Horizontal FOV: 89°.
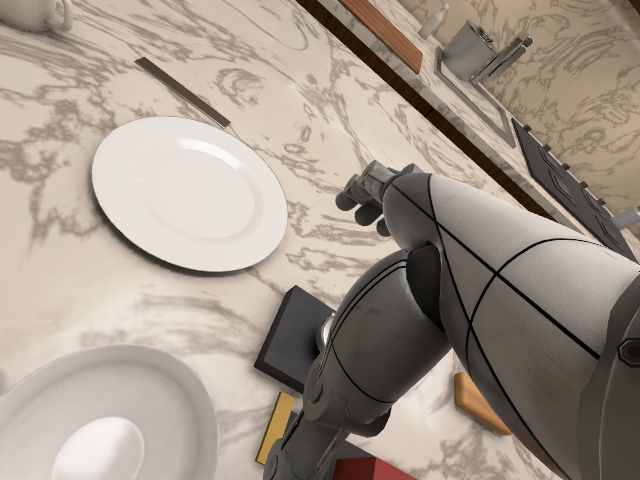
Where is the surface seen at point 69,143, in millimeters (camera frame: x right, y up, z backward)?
(-325, 125, -419)

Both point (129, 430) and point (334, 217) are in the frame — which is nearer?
point (129, 430)

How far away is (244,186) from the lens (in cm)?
54.4

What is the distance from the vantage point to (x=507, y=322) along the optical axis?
0.058 meters

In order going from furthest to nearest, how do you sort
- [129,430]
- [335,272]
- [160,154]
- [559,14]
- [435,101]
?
[559,14] > [435,101] > [335,272] > [160,154] > [129,430]

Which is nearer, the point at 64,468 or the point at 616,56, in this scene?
the point at 64,468

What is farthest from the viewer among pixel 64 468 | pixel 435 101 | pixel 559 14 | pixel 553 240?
pixel 559 14

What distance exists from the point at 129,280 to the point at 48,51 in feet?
1.240

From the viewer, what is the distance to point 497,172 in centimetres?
163.8

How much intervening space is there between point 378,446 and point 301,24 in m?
1.163

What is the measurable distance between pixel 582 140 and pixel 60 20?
277.5 cm

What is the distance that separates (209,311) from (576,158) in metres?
2.772

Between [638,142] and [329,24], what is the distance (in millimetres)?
2174

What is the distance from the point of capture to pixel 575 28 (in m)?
1.822

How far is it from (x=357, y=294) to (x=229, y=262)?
37.6cm

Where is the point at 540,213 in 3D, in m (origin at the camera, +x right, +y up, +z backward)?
(1.176, 0.141, -1.722)

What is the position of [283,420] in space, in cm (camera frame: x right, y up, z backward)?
(-4.4, -21.6, -38.5)

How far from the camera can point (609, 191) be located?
7.735 feet

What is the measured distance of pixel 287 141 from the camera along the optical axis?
0.685 metres

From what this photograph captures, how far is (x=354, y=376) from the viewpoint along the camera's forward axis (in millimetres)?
92

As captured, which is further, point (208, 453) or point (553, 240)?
point (208, 453)

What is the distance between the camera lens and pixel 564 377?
50 mm

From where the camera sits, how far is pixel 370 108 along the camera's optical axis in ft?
3.335
